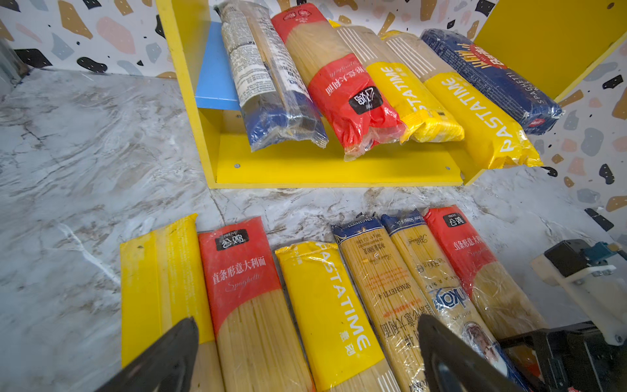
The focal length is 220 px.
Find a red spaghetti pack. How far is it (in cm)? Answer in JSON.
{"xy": [347, 97], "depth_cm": 22.6}
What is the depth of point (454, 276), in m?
0.311
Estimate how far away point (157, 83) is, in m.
0.469
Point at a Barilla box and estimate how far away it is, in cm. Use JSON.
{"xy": [534, 110], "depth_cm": 28.2}
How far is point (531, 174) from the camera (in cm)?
53.0
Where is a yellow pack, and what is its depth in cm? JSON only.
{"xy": [497, 144], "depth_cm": 24.1}
